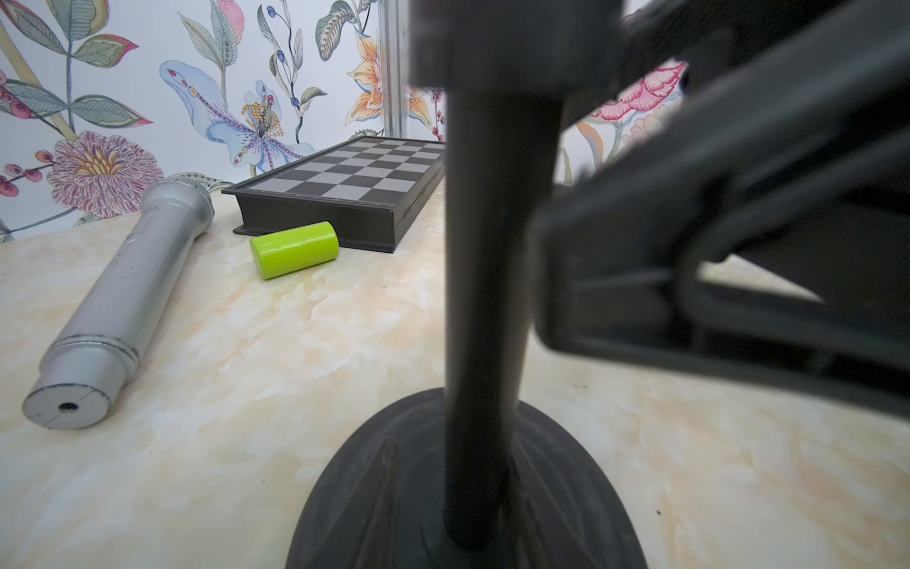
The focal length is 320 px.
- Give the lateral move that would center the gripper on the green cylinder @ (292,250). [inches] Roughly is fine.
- left: 5 inches
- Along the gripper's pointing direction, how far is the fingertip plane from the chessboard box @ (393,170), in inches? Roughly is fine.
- 13 inches
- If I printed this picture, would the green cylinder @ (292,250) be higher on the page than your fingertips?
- yes
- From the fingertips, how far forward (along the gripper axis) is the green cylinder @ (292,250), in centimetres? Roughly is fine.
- 16 centimetres
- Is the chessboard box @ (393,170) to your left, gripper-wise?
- yes
